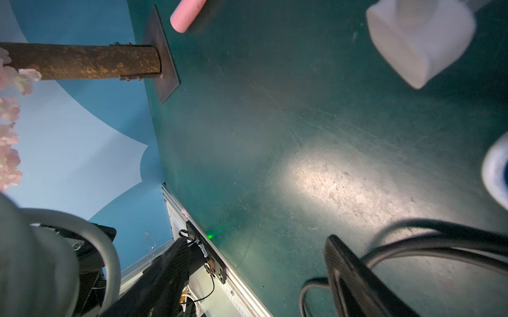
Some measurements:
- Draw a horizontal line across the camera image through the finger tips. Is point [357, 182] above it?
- Yes.
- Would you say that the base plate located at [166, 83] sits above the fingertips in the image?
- Yes.
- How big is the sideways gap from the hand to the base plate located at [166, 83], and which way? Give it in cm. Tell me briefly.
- Best guess: 19.7 centimeters left.
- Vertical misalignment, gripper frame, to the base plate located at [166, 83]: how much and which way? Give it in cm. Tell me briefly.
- 3.3 centimeters up relative to the gripper axis.
